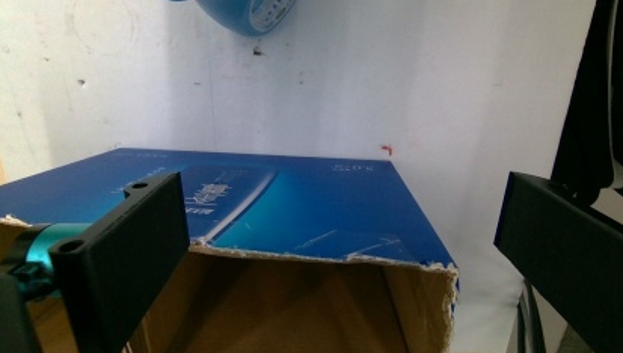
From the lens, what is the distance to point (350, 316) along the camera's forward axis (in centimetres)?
24.2

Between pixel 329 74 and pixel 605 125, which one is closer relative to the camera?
pixel 329 74

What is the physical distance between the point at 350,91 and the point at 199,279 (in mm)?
197

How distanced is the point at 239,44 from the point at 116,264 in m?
0.24

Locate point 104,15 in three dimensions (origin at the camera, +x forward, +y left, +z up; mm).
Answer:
(262, 167, 130)

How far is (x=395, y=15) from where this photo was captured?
0.25 metres

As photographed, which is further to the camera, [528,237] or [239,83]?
[239,83]

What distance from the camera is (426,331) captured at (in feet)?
0.57

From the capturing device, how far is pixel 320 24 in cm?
25.7

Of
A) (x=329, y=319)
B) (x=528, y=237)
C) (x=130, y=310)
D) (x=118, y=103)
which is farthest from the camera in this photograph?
(x=118, y=103)

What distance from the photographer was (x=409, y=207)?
0.614ft

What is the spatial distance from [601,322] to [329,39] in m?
0.24

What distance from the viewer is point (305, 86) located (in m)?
0.27

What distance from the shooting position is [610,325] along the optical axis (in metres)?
0.07

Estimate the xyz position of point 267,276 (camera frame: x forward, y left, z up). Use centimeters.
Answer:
(27.7, 3.7, -8.5)

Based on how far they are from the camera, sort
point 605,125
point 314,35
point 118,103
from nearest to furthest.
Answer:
point 314,35 → point 118,103 → point 605,125

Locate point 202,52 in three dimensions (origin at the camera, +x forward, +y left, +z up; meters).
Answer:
(0.267, 0.089, 0.102)

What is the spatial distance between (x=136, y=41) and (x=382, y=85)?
20.5 cm

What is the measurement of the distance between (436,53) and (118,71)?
10.34 inches

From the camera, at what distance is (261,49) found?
0.26 m

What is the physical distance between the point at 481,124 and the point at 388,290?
6.23 inches

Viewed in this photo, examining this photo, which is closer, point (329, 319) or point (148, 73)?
point (329, 319)

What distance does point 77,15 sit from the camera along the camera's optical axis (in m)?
0.26
